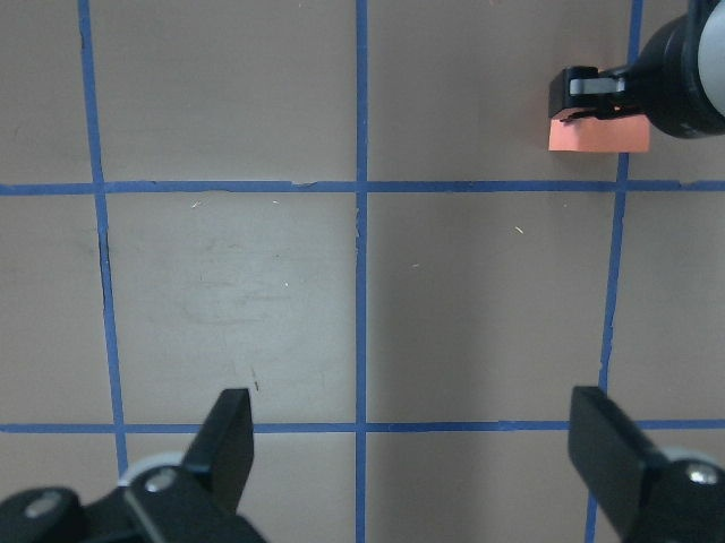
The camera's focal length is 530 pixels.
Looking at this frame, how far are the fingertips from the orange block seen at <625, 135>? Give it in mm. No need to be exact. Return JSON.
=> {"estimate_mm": 368}
